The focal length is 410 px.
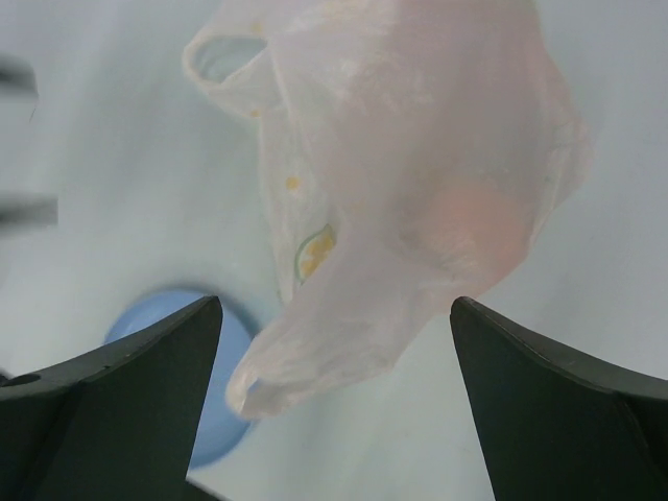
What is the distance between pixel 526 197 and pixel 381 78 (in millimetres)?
164

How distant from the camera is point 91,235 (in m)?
0.509

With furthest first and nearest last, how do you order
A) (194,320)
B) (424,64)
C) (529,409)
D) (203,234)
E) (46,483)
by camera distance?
(203,234)
(424,64)
(194,320)
(529,409)
(46,483)

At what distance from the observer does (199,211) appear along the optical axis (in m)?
0.490

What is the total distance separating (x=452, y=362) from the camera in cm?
44.0

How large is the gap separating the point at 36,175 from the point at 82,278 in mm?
146

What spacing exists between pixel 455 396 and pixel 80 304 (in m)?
0.454

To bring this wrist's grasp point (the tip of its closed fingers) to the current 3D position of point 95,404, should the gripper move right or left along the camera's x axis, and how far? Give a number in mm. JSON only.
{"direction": "left", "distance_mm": 41}

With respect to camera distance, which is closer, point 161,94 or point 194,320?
point 194,320

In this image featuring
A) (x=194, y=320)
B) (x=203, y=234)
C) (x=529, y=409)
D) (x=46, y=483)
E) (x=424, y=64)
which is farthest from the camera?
(x=203, y=234)

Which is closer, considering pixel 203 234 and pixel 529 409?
pixel 529 409

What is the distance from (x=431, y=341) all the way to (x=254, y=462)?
0.795ft

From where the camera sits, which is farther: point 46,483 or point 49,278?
point 49,278

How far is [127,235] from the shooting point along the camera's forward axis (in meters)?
0.502

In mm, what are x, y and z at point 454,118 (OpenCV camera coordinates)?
(106, -114, 363)

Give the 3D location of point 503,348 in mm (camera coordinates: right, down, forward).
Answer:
(42, 25, 102)

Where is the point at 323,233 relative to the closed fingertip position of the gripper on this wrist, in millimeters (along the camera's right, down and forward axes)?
(-9, -31, 236)

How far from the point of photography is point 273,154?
0.390m

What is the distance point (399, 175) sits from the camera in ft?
1.162

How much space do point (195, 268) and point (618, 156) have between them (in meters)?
0.480

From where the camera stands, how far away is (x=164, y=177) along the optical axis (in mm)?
499

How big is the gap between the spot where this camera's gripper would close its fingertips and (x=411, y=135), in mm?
248

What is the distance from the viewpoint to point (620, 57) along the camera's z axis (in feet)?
1.427

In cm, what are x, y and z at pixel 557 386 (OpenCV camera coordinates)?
(4.2, 2.6, 7.6)

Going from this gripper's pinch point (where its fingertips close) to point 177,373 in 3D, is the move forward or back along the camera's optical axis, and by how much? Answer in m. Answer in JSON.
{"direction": "back", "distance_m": 0.040}

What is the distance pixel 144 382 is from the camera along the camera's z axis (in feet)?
0.300

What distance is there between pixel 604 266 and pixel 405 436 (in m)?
0.276
